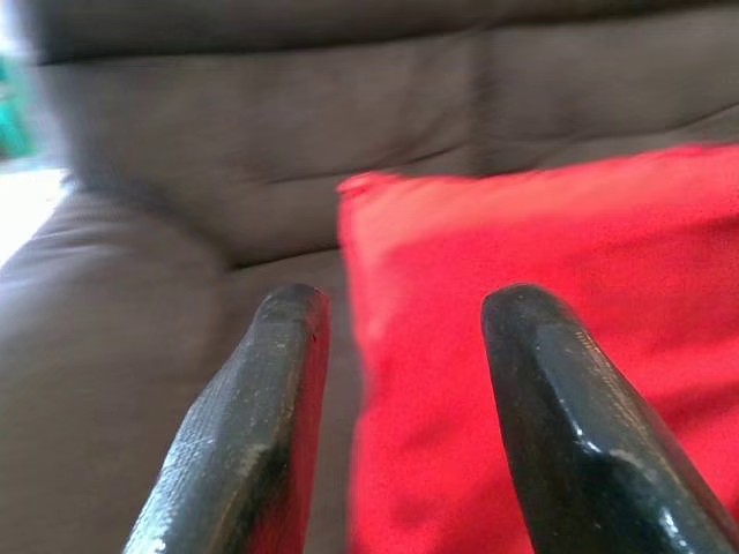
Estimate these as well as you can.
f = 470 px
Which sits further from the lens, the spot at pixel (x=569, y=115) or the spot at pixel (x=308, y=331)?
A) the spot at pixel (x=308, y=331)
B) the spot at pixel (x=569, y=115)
B
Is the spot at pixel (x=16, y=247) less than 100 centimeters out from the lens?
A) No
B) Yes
B
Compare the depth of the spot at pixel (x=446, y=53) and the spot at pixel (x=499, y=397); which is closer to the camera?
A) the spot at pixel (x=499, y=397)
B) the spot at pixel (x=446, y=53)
A
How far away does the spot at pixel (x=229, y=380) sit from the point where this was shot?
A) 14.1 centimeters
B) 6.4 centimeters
B
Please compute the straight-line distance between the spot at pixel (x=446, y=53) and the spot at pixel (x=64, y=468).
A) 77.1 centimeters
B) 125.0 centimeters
A
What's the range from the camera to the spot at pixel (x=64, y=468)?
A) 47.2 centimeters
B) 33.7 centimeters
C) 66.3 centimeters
B
